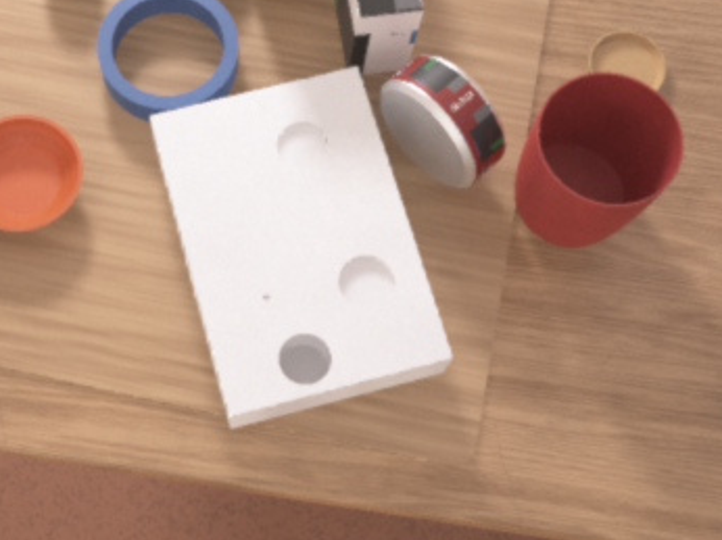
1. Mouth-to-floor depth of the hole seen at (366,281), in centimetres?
0.6
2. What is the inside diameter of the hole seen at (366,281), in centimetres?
3.5
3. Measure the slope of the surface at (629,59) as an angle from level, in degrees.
0
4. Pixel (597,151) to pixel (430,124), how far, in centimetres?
13.7
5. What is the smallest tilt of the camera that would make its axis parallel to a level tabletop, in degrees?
71
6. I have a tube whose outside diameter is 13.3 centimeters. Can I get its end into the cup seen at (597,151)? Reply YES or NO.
NO.
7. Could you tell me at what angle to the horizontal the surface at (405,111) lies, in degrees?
90
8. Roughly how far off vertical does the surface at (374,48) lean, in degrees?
0
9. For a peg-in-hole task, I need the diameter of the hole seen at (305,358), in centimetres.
3.2
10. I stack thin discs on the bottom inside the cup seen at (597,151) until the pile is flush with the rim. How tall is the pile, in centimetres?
9.0
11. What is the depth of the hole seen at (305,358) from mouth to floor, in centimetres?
2.9
